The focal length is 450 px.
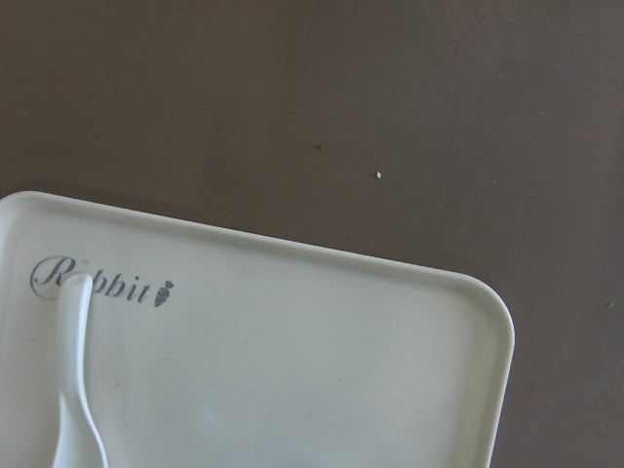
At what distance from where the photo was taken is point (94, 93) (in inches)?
10.50

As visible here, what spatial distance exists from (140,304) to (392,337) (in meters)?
0.147

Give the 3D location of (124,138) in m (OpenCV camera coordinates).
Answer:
(-0.111, -0.055, 0.266)

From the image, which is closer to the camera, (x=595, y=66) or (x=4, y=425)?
(x=595, y=66)

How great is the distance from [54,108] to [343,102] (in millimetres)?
173

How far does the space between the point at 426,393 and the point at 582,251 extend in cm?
11.6

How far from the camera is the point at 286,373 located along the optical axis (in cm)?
25.8

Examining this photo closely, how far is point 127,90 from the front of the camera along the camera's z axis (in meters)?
0.265

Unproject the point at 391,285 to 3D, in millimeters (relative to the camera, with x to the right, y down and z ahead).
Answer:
(44, 29, 252)

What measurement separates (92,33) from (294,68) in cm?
12.3

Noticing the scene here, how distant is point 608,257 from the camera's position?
0.244 m

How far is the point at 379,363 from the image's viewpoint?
9.99 inches

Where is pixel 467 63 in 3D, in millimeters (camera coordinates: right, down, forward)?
(85, -93, 248)

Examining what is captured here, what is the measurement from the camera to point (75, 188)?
0.881ft

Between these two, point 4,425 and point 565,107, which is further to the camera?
point 4,425

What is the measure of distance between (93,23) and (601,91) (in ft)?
0.953

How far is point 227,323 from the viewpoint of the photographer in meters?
0.261

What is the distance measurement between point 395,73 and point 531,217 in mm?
110

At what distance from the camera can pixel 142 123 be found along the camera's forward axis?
10.42 inches

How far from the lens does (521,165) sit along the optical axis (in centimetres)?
24.7

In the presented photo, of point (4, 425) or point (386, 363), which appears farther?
point (4, 425)
